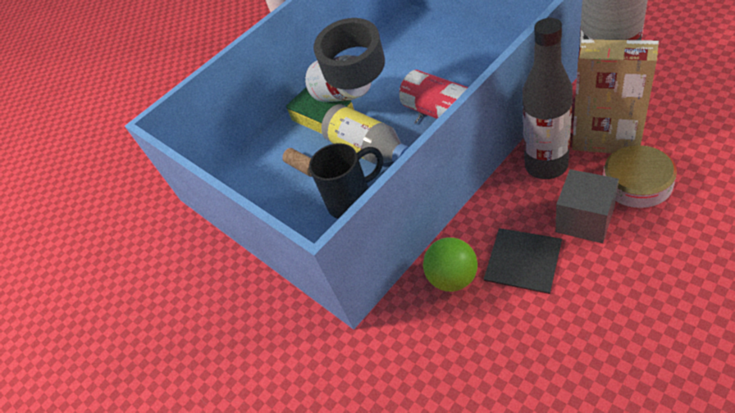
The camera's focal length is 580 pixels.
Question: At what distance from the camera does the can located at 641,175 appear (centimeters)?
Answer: 73.1

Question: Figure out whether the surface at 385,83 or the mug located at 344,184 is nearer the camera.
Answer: mug located at 344,184

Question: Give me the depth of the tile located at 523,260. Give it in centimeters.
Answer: 72.9

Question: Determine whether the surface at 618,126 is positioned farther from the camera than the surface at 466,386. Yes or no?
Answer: yes

